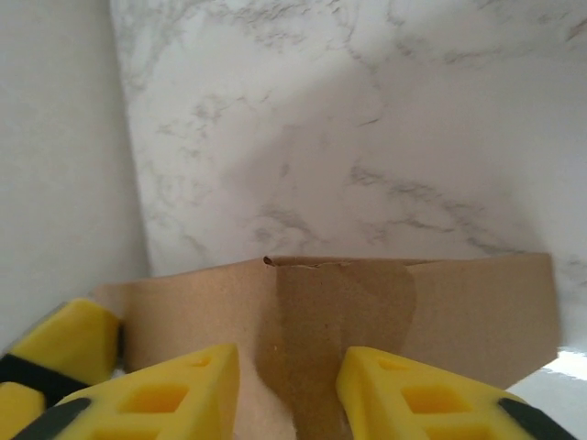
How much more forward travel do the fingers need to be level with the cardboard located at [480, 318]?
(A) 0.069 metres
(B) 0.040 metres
(B) 0.040 metres
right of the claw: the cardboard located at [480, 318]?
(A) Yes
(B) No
(A) Yes
